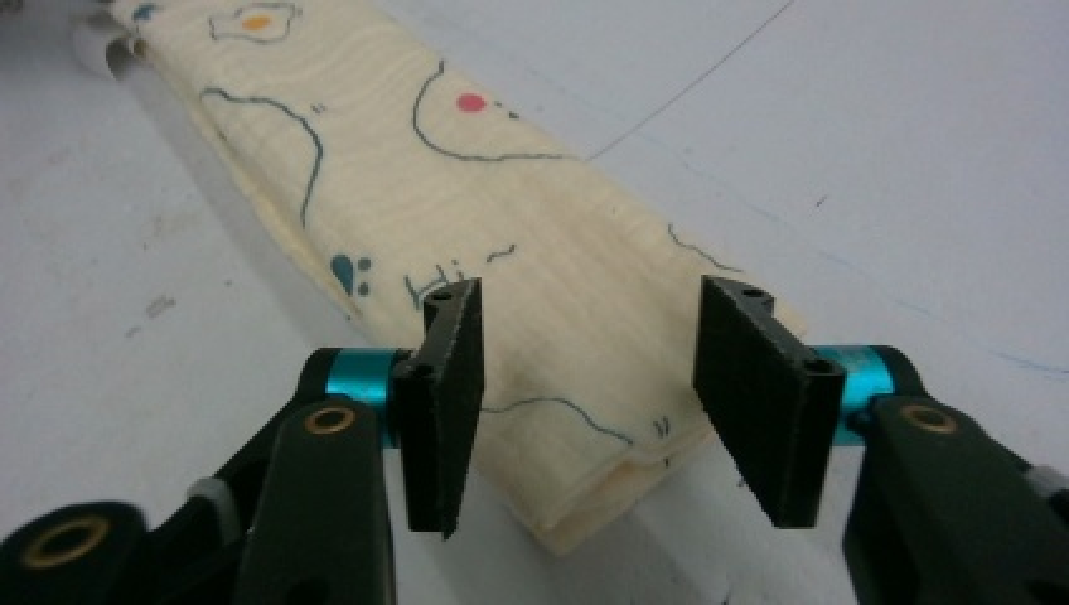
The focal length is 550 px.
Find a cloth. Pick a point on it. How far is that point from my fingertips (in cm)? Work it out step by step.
Where the fingertips would meet: pixel (577, 333), depth ≈ 11.2 cm
Cloth: pixel (414, 192), depth ≈ 13.3 cm
Ahead = object depth − fingertip depth = 13.3 − 11.2 = 2.1 cm
Right of the fingertips ≈ -3.8 cm
Down from the fingertips ≈ -3.3 cm
Total distance = √(ahead² + right² + down²) = √(2.1² + (-3.8)² + (-3.3)²) = 5.5 cm
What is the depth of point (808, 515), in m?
0.070
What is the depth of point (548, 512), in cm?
9.0
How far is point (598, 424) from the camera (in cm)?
9.3
